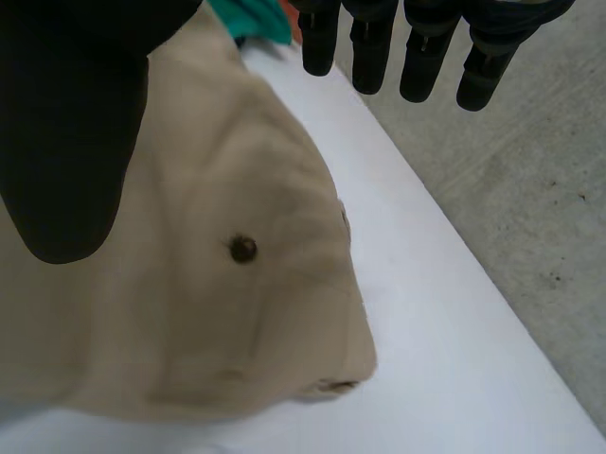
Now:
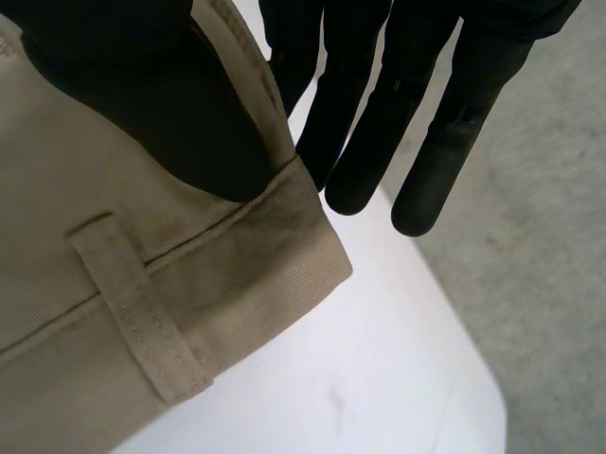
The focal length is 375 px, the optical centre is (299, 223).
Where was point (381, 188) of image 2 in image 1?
[526, 329]
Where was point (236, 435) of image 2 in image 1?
out of view
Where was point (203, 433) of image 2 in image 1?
out of view
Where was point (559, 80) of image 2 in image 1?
out of view
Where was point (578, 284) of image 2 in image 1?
out of view
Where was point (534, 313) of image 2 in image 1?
out of view
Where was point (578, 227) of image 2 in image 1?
out of view
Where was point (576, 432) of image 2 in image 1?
out of view
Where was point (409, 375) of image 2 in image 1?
out of view
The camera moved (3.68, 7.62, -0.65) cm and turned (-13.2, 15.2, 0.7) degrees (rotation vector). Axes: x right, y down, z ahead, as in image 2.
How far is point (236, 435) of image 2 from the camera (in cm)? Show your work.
Same point in image 1: out of view, so can't triangulate
Estimated depth ≈ 21.6 cm
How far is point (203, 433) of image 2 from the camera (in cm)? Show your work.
Same point in image 1: out of view, so can't triangulate
Estimated depth ≈ 20.3 cm
